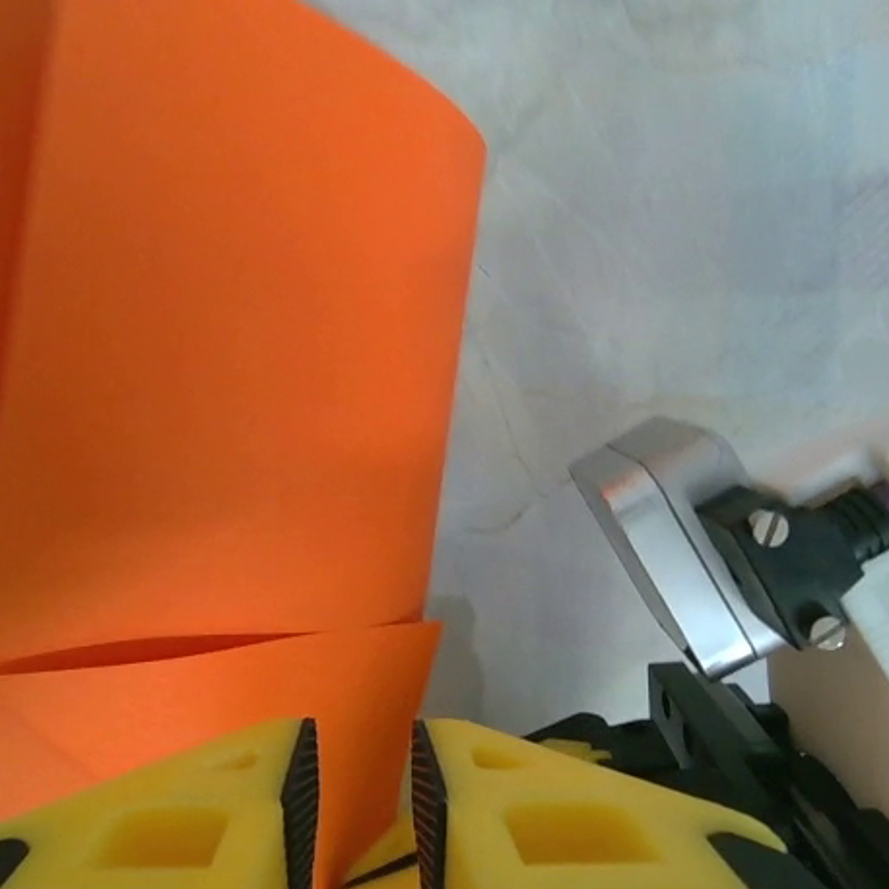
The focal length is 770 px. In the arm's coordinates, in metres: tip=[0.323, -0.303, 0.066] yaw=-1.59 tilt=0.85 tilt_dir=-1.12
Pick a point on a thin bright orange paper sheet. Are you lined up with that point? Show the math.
Thin bright orange paper sheet: pixel (220, 202)
Going straight down, the gripper lands at: (163, 662)
Error right in the picture ≈ 0.012 m
Error up in the picture ≈ 0.075 m
Picture right, in the arm's axes = (cos(yaw), sin(yaw)) = (cos(-1.59), sin(-1.59)) = (-0.019, -1.000)
Picture up, in the arm's axes = (-sin(yaw), cos(yaw)) = (1.000, -0.019)
Move = error right * picture right + error up * picture up = 0.012 * (-0.019, -1.000) + 0.075 * (1.000, -0.019) = (0.075, -0.013) m
New position = tip + move = (0.323, -0.303) + (0.075, -0.013) = (0.398, -0.316) m
Distance to move = sqrt(0.075^2 + (-0.013)^2) = 0.076 m
Lined up (within 0.02 m)? 0.076 >= 0.02, so no
